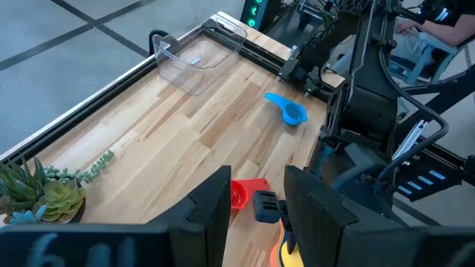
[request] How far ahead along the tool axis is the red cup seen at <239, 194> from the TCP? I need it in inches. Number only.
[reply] 13.7
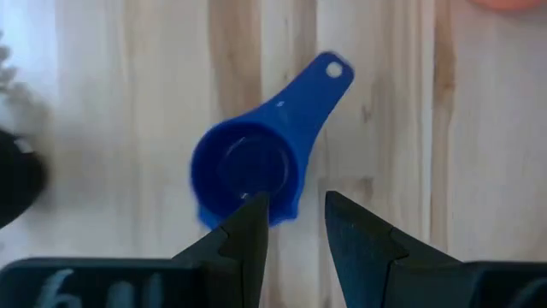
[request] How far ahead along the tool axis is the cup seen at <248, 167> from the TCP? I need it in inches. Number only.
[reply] 4.4
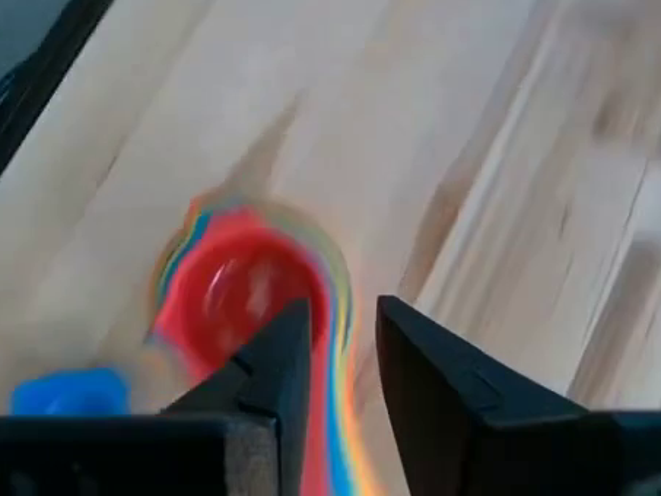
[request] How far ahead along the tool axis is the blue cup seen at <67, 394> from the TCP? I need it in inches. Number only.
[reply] 3.5
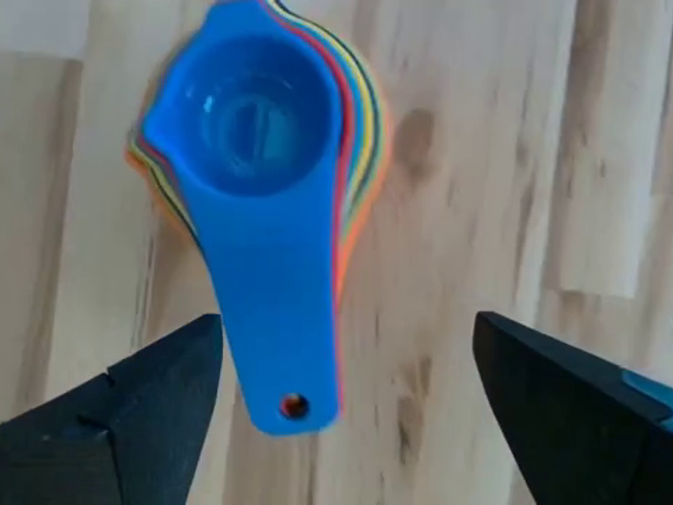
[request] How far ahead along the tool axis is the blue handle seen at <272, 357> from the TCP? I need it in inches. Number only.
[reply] 1.1
